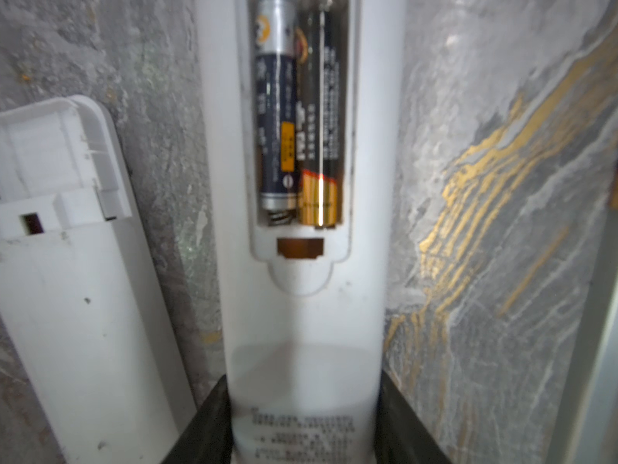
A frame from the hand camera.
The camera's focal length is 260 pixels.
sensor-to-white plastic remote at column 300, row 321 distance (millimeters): 68
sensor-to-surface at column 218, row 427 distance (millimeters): 75
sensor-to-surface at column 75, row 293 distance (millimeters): 78
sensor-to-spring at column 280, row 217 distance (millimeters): 64
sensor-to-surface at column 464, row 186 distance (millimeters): 79
